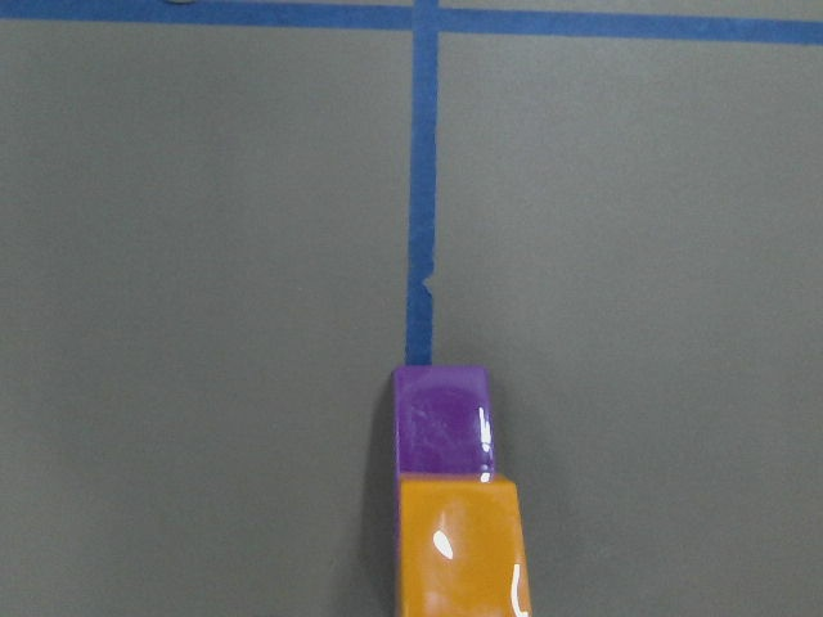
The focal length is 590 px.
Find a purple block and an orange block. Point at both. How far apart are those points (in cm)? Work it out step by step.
Purple block: pixel (441, 401), depth ≈ 19.2 cm
Orange block: pixel (461, 549), depth ≈ 15.1 cm
Difference in the image plane ≈ 3.1 cm
Depth difference = 19.2 − 15.1 = 4.1 cm
Straight-line distance = √(difference in the image plane² + depth difference²) = √(3.1² + 4.1²) = 5.1 cm
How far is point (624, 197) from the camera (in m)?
0.23
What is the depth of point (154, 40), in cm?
22.7
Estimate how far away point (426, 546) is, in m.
0.15
